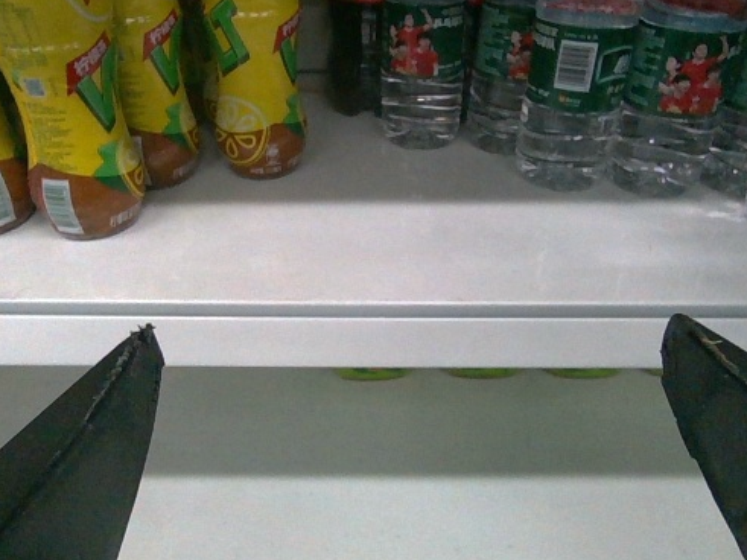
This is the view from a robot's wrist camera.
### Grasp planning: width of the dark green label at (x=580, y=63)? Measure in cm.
6.0 centimeters

